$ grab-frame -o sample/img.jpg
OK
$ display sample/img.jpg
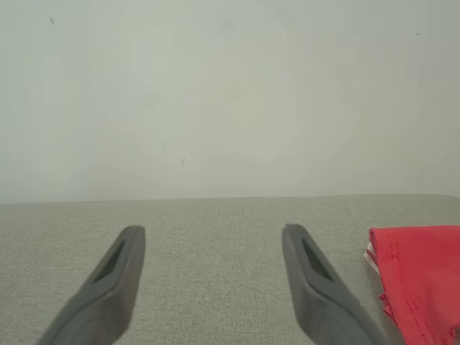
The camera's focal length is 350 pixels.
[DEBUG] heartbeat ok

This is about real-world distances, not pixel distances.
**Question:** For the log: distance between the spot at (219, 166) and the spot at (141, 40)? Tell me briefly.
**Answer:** Approximately 24 centimeters.

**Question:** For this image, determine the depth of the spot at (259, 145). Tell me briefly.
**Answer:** Looks like 61 centimeters.

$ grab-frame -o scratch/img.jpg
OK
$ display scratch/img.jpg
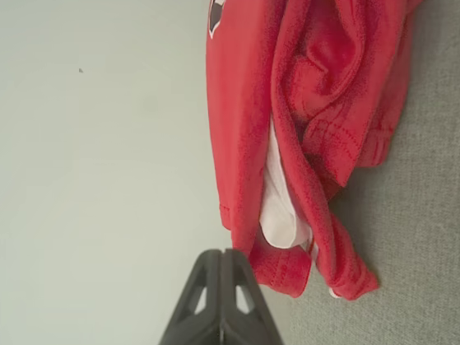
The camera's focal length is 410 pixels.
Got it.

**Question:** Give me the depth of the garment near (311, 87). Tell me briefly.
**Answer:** Maybe 18 centimeters.

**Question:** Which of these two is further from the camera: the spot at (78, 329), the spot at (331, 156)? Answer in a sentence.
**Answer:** The spot at (78, 329) is farther.

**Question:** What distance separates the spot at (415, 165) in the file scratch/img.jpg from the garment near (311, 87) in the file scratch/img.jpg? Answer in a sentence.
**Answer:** My estimate is 7 centimeters.

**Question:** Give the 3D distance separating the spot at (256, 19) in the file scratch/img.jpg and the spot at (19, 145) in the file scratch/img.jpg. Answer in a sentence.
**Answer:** I'd say 49 centimeters.

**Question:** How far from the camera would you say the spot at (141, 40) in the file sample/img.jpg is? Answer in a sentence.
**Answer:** It's 55 centimeters away.

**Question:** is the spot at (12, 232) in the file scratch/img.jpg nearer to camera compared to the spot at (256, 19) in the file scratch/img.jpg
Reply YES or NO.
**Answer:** NO.

